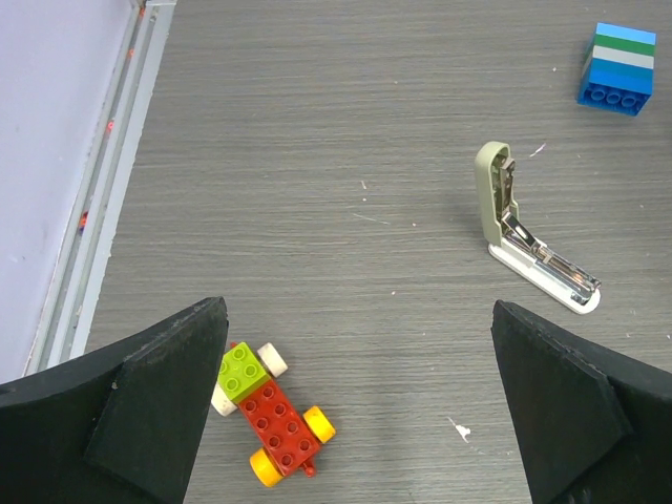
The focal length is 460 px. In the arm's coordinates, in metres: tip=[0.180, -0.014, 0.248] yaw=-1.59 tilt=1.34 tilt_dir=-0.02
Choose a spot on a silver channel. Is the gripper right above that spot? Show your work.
Silver channel: pixel (110, 189)
Spot straight below the gripper: (367, 412)
Gap right in the image ≈ -0.268 m
Gap up in the image ≈ 0.226 m
Image right, in the arm's axes = (cos(yaw), sin(yaw)) = (cos(-1.59), sin(-1.59)) = (-0.019, -1.000)
Image up, in the arm's axes = (-sin(yaw), cos(yaw)) = (1.000, -0.019)
Move = gap right × image right + gap up × image up = -0.268 × (-0.019, -1.000) + 0.226 × (1.000, -0.019) = (0.231, 0.264) m
Goal = tip + move = (0.180, -0.014) + (0.231, 0.264) = (0.411, 0.250) m
Length of the move = √(0.231² + 0.264²) = 0.351 m
Lined up (within 0.02 m)? 0.351 ≥ 0.02, so no
